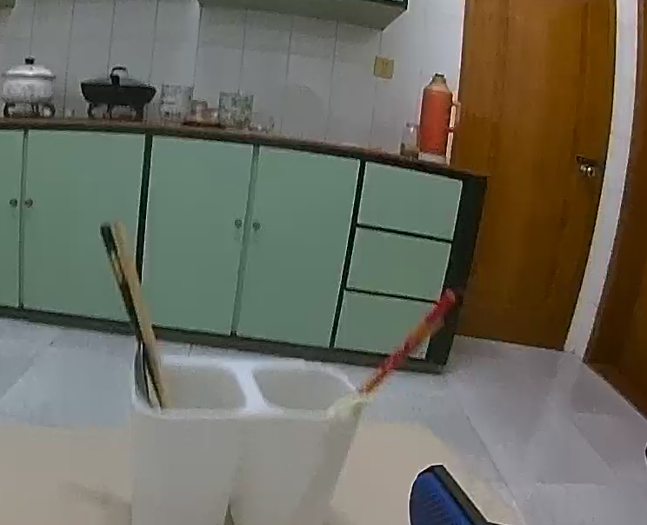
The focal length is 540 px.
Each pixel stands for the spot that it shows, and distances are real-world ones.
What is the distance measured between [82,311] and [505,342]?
78.75 inches

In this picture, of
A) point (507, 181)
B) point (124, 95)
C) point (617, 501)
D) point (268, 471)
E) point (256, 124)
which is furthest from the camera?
point (507, 181)

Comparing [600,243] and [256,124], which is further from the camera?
[600,243]

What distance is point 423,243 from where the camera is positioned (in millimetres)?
1892

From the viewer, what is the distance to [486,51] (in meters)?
2.274

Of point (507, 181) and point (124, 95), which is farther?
point (507, 181)

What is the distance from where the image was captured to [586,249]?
2.558 meters

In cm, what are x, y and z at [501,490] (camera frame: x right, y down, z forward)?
(52.4, 60.4, 133.4)

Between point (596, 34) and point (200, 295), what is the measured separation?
2332mm

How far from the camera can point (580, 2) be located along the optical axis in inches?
88.78

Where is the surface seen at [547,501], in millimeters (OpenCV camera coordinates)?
(667, 633, 1304)

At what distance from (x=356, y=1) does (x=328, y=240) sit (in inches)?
35.23

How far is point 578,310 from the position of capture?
261.2 cm

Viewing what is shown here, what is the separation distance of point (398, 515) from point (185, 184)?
1522 mm

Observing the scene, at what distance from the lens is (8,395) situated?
1.291 metres

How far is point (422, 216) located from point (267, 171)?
561 millimetres

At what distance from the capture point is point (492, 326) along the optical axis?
2597mm

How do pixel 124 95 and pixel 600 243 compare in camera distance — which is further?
pixel 600 243

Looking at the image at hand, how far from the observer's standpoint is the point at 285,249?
1850mm

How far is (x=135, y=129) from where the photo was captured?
169.5cm

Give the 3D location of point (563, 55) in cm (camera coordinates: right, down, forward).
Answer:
(123.4, -102.0, 231.2)

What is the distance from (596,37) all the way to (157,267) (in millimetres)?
2391

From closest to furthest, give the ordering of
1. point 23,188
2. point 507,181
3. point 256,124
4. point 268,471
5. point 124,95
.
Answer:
1. point 268,471
2. point 23,188
3. point 124,95
4. point 256,124
5. point 507,181
